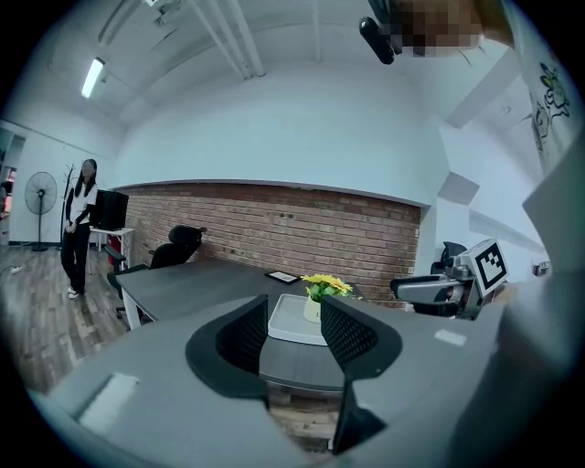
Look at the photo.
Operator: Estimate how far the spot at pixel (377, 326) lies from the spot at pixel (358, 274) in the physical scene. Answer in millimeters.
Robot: Around 1038 mm.
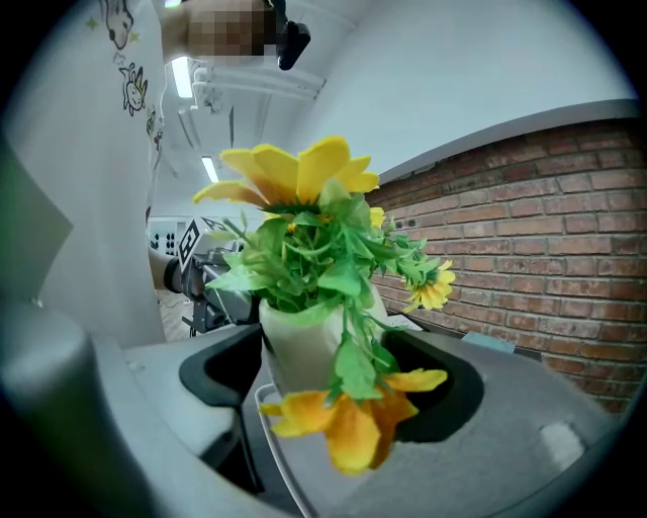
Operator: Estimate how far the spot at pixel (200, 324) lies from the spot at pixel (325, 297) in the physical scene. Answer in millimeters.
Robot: Around 209 mm.
